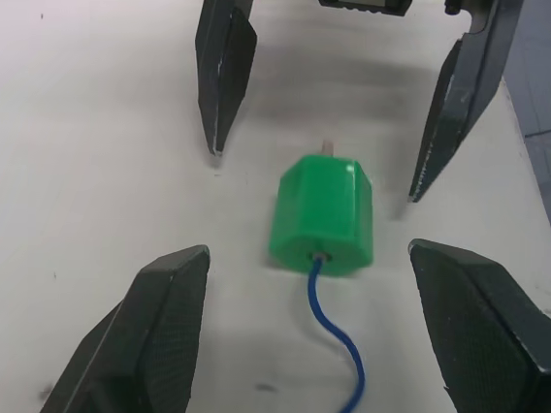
I need the width of the green block. Use cm. Format: JSON Answer: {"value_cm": 3.1}
I'd like the distance from the camera to the green block. Use cm. Format: JSON Answer: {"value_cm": 11.4}
